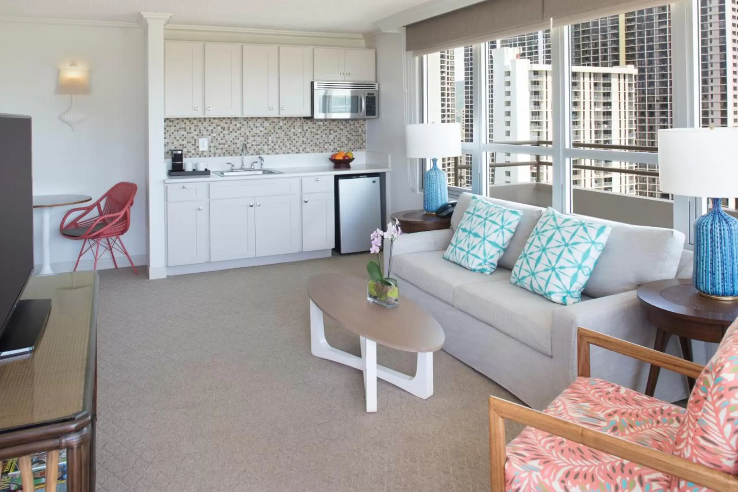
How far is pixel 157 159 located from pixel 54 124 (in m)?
1.11

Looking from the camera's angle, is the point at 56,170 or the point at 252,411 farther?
the point at 56,170

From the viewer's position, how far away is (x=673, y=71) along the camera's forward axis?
3.35 m

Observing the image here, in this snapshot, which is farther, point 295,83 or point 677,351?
point 295,83

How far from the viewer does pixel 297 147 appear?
22.5ft

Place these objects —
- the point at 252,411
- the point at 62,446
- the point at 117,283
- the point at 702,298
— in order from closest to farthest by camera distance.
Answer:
the point at 62,446, the point at 702,298, the point at 252,411, the point at 117,283

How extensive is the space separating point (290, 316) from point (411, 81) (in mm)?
2846

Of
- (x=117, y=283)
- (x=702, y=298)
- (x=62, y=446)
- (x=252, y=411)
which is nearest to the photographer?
(x=62, y=446)

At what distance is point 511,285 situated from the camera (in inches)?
137

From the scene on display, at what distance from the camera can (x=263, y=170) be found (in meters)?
6.47

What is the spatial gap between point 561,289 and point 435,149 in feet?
7.04

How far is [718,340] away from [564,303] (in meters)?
0.85

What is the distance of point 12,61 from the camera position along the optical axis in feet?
18.6

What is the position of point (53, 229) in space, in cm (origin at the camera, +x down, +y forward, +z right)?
(-16, 597, -302)

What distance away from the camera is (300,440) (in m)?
2.76

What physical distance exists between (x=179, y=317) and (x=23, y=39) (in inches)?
125

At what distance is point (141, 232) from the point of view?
248 inches

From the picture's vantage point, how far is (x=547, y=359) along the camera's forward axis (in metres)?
2.86

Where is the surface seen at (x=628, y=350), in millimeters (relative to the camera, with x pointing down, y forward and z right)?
(365, 2139, 909)

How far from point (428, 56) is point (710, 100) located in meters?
3.18

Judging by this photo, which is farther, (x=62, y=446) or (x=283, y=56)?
(x=283, y=56)

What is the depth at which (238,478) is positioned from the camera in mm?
2474

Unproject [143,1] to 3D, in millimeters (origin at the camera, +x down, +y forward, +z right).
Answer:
(-1946, 4920, -1796)
